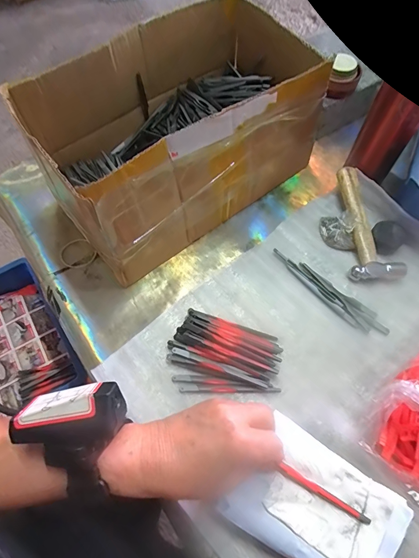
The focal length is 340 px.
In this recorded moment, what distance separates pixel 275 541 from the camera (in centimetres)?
26.2

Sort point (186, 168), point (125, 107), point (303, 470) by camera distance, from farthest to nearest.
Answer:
point (125, 107) > point (186, 168) > point (303, 470)

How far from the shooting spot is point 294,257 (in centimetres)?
42.0

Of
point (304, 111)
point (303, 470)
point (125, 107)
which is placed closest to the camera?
point (303, 470)

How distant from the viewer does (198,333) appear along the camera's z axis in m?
0.353

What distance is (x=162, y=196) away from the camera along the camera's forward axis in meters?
0.340

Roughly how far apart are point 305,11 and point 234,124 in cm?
183.5

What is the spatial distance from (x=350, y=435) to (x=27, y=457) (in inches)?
11.08

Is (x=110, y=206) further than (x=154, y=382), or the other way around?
(x=154, y=382)

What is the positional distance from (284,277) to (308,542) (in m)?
0.252

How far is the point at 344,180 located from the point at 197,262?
22.0 cm

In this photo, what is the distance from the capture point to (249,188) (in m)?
0.432

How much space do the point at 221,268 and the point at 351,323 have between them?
0.161 meters

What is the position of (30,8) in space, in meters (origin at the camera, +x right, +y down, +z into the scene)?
(-0.814, -1.227, 1.537)

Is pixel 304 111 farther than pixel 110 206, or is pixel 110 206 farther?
pixel 304 111

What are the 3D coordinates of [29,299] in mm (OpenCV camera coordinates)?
(-371, 43, 689)

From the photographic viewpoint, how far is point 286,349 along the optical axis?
0.371m

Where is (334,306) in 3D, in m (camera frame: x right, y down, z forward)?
(0.142, 0.031, 0.389)

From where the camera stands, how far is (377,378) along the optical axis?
1.157ft

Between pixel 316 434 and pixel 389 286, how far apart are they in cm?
19.4

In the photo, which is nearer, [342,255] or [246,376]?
[246,376]

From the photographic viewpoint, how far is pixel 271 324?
0.382m

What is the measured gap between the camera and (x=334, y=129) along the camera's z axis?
20.76 inches
